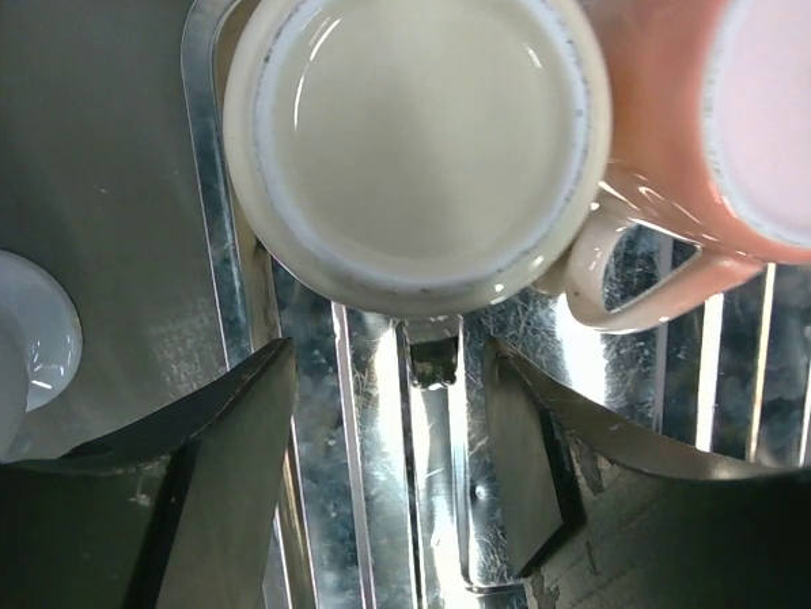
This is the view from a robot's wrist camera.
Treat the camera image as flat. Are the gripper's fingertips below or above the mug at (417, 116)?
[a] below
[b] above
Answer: a
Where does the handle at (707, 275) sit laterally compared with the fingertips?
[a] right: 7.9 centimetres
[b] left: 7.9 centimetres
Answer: a
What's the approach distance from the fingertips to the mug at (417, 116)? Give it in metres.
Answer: 0.012 metres
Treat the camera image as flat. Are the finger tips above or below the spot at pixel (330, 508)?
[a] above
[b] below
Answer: a
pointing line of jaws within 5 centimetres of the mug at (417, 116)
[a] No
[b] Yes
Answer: a
